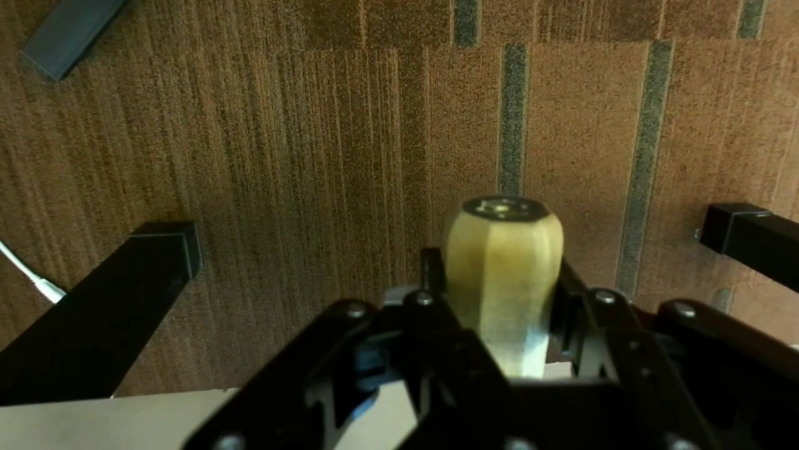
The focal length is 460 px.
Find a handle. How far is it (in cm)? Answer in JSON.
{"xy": [507, 269], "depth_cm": 12.9}
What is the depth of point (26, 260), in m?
0.959
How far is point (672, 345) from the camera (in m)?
0.114
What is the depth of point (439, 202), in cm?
102.5
